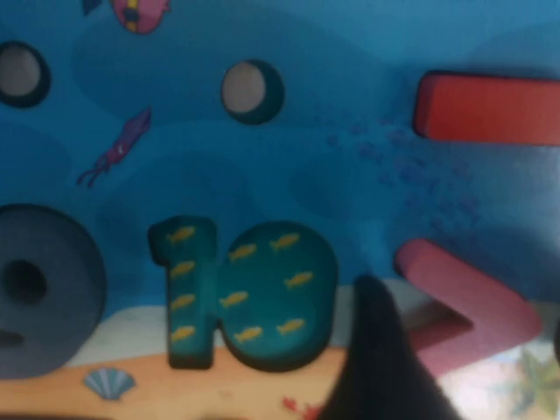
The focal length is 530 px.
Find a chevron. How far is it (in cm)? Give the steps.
Location: (472, 302)
Opposite edges: (444, 250), (486, 356)
Size in the image = √((486 − 444)² + (356 − 250)²) = 114 px
Actual size ≈ 2.7 cm
Depth = focal length × actual size / size in the image = 530 × 2.7 / 114 = 12.6 cm
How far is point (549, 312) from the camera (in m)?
0.123
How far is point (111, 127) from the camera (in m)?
0.109
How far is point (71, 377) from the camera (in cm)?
12.9
